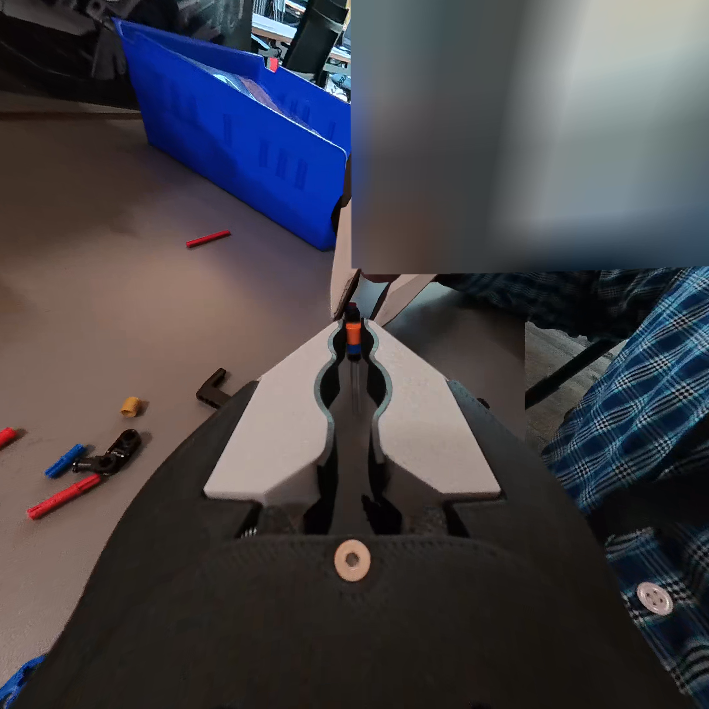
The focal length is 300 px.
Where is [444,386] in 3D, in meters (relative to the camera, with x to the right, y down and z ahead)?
(0.028, 0.010, 0.092)

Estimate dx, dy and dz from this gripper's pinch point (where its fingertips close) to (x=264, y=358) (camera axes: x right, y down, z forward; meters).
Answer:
(-0.065, 0.018, 0.060)

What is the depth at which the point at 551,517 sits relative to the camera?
59mm

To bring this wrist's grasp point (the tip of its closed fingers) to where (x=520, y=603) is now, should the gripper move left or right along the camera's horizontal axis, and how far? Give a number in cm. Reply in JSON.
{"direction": "right", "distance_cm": 2.5}

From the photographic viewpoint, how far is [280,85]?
0.435 metres

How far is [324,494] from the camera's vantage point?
0.165 m

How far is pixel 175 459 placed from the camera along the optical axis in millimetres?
70

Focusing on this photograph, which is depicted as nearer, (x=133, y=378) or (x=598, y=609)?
(x=598, y=609)

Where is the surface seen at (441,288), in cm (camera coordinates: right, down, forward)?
(10.8, -8.2, 37.0)

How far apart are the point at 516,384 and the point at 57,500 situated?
1.080 feet

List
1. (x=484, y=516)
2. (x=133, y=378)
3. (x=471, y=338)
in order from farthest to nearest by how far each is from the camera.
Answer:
1. (x=471, y=338)
2. (x=133, y=378)
3. (x=484, y=516)

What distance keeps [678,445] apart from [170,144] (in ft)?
1.669

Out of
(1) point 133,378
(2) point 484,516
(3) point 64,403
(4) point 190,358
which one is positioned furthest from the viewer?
(4) point 190,358

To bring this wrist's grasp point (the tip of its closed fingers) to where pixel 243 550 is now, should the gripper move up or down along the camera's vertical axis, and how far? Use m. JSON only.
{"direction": "down", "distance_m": 0.049}

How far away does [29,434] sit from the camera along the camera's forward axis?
13.9cm

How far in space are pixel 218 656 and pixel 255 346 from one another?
0.626 ft

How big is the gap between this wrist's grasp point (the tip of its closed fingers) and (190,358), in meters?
0.116

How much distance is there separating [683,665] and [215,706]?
0.537 ft

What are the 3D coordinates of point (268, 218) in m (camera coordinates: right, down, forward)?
(-0.099, -0.156, 0.342)

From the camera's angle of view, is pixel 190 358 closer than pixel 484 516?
No

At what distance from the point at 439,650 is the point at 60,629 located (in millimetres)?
146

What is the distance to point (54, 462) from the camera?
0.136m

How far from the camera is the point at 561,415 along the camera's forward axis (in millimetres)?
1520

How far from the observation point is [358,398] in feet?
0.703

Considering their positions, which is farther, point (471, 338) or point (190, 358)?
point (471, 338)

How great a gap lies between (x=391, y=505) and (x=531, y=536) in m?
0.129

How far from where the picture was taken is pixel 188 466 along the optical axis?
69 millimetres
